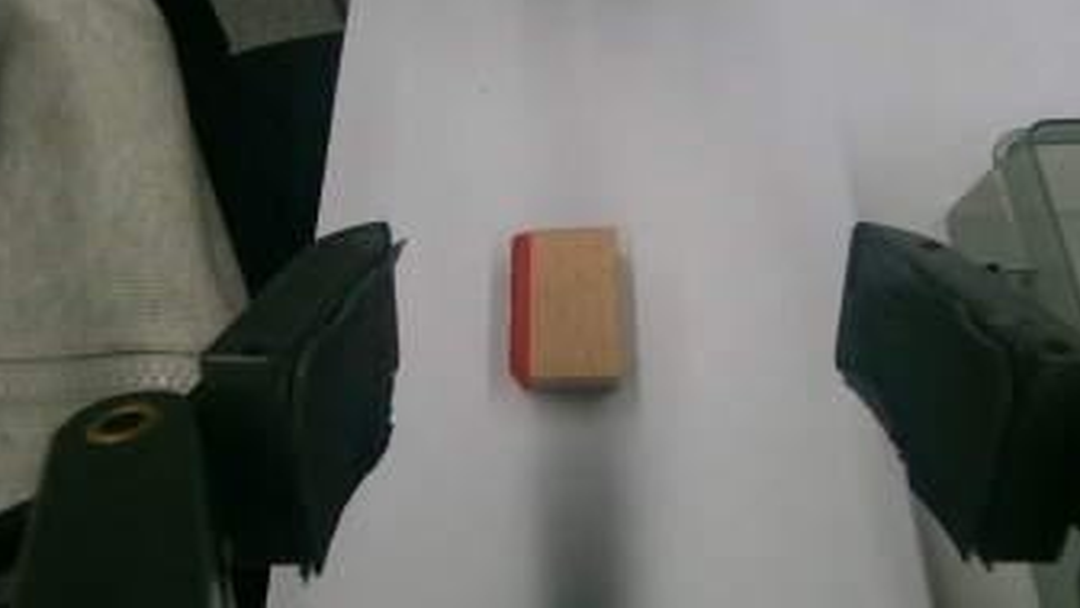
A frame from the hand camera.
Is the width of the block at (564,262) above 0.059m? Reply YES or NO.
NO.
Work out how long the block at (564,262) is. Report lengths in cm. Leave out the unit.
3.6
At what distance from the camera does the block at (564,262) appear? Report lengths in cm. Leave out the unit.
16.2
